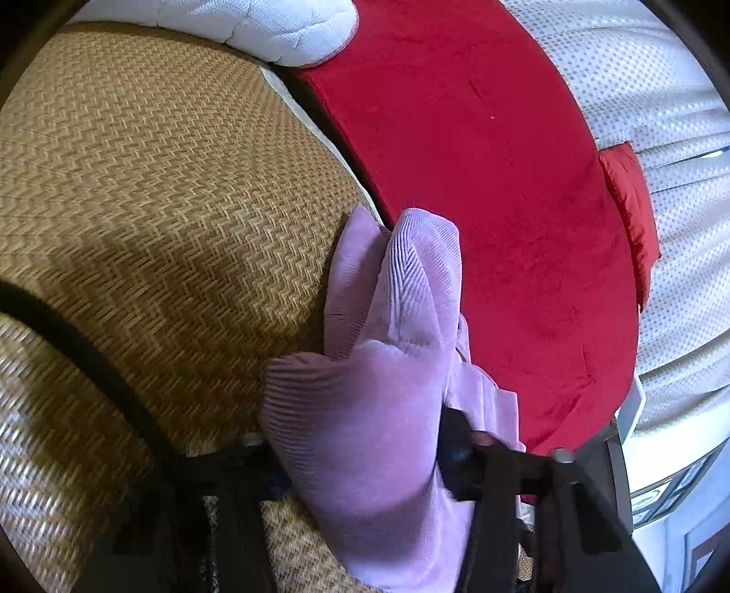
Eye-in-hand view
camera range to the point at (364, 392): 0.07 m
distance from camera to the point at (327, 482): 0.07 m
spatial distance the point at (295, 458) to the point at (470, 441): 0.05 m
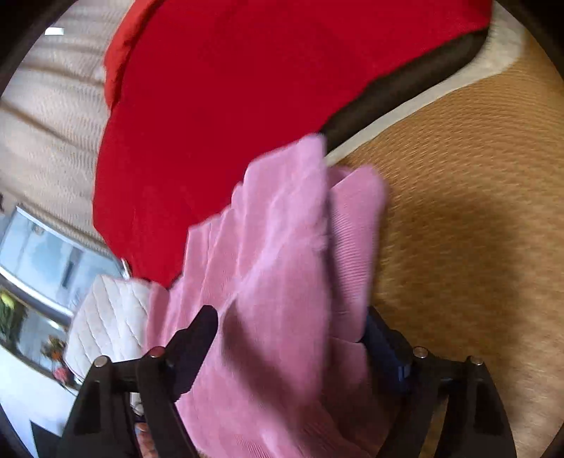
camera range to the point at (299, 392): 0.08 m
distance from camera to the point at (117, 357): 0.42 m
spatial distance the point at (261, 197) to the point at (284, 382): 0.12 m
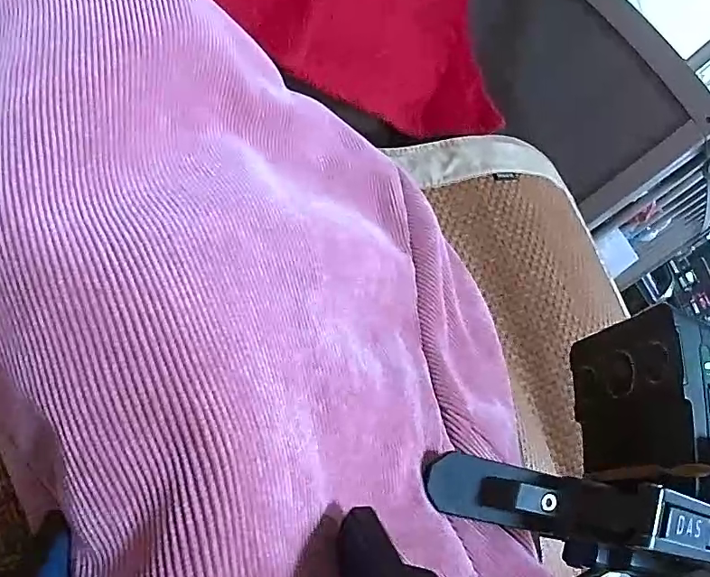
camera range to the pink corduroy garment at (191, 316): 0.10 m
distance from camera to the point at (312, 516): 0.11 m
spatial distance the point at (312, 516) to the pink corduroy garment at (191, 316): 0.05 m
